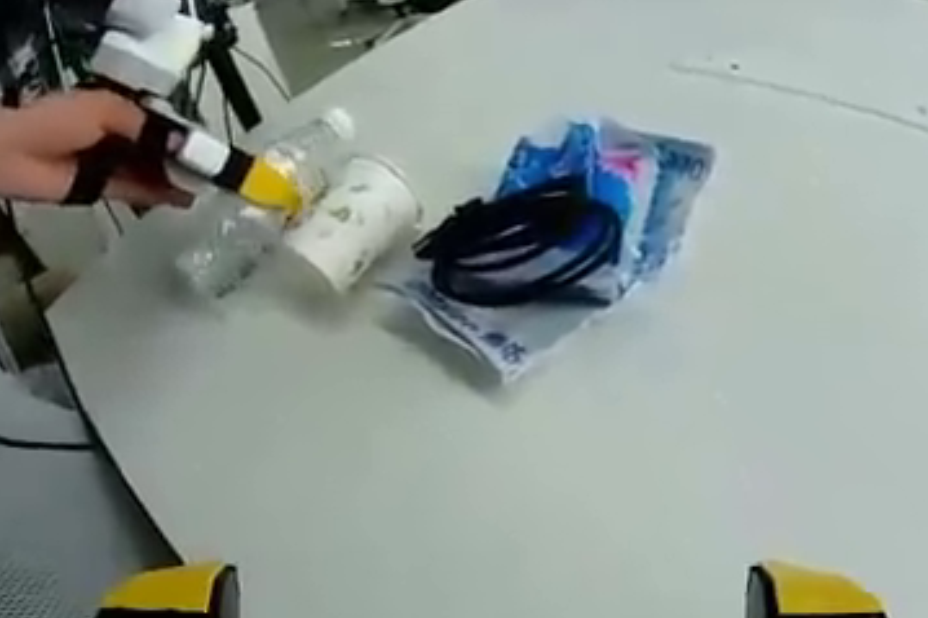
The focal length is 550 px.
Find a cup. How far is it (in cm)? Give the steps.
Pixel: (368, 213)
Edges: (325, 194), (389, 250)
Size in pixels = √((389 - 325)² + (250 - 194)²) = 85 px
Real size ≈ 5.4 cm
Depth = focal length × real size / size in pixels = 550 × 5.4 / 85 = 34.9 cm
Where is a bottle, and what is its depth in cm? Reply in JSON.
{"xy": [221, 259], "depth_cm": 38.4}
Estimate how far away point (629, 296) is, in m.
0.293
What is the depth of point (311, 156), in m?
0.379
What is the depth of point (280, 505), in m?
0.254
